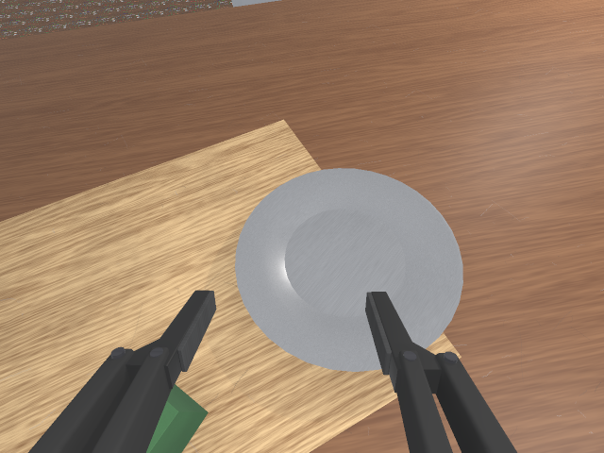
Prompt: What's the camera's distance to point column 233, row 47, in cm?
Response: Around 45.9cm

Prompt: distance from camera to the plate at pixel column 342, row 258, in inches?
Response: Around 9.6in

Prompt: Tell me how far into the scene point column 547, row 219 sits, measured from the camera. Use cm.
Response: Around 25.7cm

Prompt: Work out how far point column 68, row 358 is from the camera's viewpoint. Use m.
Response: Around 0.216m

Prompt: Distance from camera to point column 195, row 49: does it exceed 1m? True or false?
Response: False

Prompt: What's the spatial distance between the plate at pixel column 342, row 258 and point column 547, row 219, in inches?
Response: Around 7.4in

